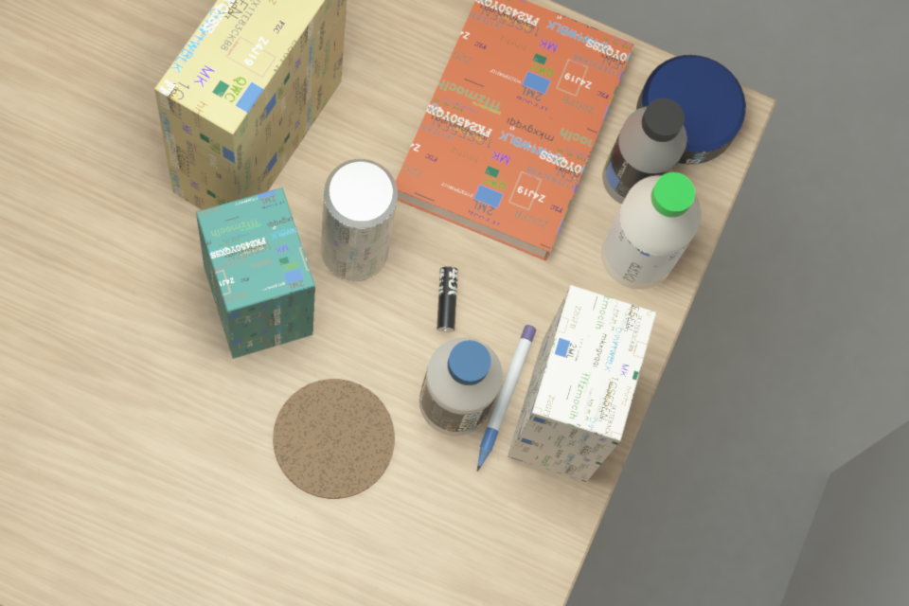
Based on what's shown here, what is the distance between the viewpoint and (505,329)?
1.383 metres

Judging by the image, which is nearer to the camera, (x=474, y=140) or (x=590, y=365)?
(x=590, y=365)

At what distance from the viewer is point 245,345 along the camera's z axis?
1.331 meters

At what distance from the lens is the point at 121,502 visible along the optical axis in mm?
1317

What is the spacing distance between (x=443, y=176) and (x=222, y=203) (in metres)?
0.176

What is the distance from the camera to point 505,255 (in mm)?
1401

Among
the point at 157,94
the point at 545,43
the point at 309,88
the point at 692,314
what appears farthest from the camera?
the point at 692,314

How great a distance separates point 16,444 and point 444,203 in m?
0.375

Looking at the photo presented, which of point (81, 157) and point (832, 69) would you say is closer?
point (81, 157)

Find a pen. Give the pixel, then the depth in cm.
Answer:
(506,393), 135.8 cm

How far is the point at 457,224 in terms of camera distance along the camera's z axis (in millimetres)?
1404

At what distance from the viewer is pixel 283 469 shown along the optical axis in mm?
1331

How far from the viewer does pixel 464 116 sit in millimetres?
1407

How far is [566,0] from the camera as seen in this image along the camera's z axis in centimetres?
248.7

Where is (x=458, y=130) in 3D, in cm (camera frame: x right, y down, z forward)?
(0.3, -13.7, 140.3)

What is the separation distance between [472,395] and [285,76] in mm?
262

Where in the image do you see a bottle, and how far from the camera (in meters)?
(645, 147), 1.328 meters

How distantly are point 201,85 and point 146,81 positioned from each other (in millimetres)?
230

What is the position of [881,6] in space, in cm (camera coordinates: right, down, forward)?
(61.2, -42.6, 252.9)
